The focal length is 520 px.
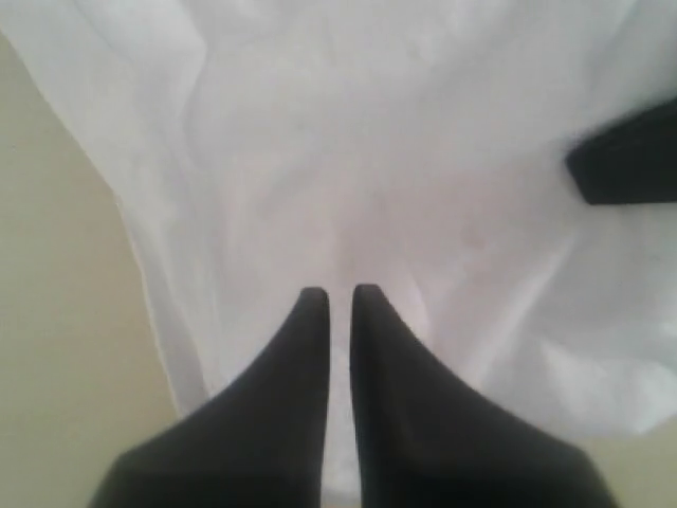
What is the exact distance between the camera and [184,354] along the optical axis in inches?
9.47

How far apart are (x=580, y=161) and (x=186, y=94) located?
6.43 inches

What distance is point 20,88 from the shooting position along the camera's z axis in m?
0.223

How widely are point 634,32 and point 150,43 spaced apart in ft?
0.630

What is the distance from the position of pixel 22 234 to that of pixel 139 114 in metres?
0.077

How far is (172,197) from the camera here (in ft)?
0.748

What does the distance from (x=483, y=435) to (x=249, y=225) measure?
0.574 ft

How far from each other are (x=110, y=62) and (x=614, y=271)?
229 millimetres

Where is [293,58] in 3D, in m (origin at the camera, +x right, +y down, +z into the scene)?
(-0.018, -0.071, 0.215)

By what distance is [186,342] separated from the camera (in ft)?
0.785

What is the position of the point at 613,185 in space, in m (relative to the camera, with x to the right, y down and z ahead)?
(0.106, -0.017, 0.201)

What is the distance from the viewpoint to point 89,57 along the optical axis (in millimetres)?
220

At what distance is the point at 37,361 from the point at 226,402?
0.701ft

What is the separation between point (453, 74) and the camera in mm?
211

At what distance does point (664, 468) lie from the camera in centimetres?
23.3

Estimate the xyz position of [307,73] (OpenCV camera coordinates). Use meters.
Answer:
(-0.012, -0.065, 0.215)

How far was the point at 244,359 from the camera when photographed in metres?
0.238

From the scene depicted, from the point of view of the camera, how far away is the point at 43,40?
0.220 metres
